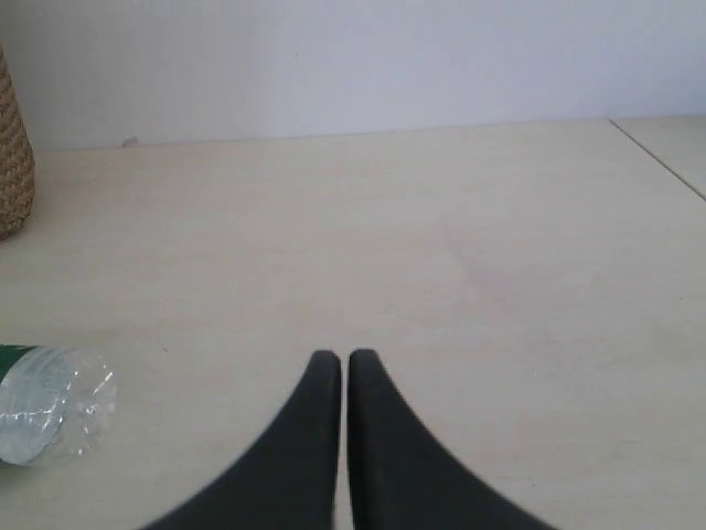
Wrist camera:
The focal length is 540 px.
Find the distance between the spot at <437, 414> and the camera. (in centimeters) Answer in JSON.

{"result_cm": 31.9}

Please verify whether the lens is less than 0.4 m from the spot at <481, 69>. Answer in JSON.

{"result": false}

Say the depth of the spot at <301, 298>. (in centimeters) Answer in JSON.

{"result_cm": 41.2}

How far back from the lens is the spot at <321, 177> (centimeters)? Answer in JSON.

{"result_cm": 57.8}

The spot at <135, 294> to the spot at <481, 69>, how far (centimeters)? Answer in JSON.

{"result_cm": 44.7}

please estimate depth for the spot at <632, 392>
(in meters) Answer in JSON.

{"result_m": 0.326}

